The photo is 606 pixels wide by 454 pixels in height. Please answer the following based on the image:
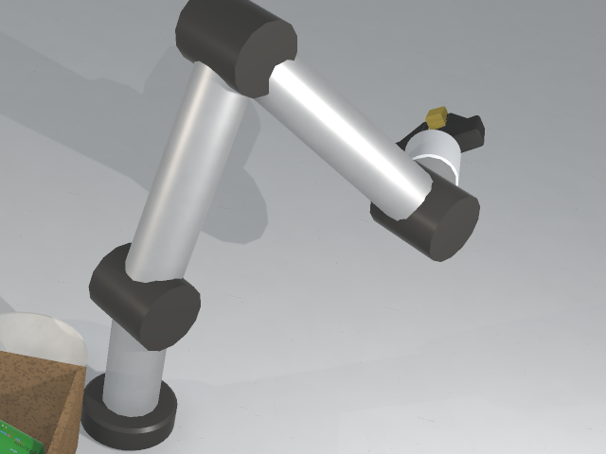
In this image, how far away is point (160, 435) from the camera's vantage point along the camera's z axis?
1.382 meters

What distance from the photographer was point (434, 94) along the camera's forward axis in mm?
2379

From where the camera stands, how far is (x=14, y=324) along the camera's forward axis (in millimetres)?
1496

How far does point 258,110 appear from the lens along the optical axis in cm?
217.5

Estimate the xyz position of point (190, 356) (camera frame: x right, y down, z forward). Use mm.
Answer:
(-147, 170, 1542)

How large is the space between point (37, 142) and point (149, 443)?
72.6 cm

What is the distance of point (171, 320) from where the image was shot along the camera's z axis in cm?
129.9

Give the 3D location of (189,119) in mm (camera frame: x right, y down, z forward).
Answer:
(-117, -111, 1216)

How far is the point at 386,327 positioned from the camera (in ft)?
5.502

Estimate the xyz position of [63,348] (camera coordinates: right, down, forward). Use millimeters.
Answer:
(-303, 154, 1486)

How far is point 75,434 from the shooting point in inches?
51.99

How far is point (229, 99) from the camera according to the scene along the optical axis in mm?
1206

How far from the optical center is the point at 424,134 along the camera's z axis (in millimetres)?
1463

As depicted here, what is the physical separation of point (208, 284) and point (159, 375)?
33.4cm
